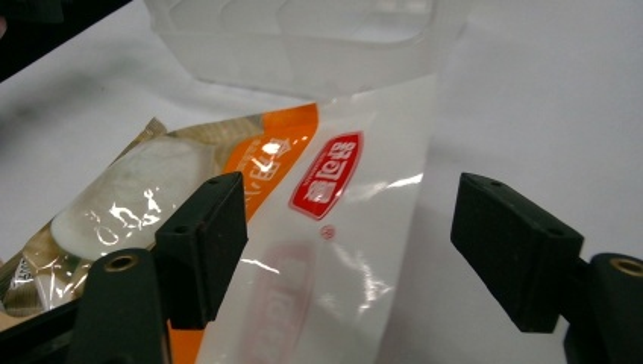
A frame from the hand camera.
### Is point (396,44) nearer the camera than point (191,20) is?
Yes

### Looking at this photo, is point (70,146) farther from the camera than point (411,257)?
Yes

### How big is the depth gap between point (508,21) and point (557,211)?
0.090 m

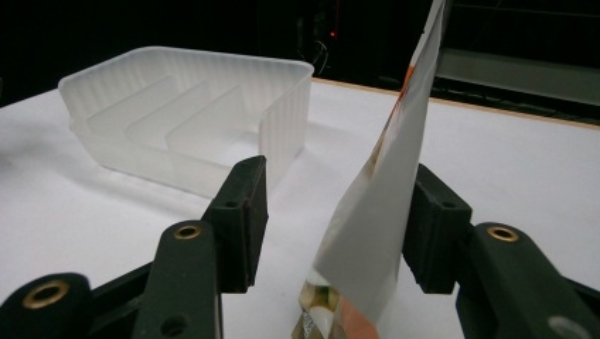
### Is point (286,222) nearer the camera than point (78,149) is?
Yes

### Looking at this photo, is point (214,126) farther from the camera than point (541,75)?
No

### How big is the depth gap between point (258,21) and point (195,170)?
1.163 m

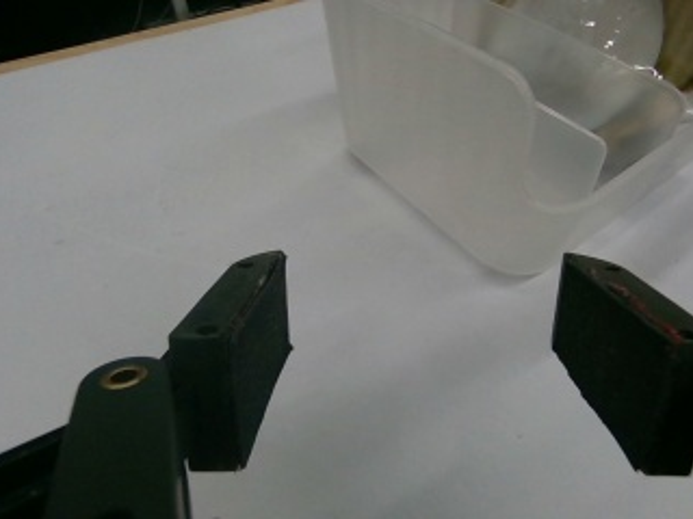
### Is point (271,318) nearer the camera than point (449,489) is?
Yes

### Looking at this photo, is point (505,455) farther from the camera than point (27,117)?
No

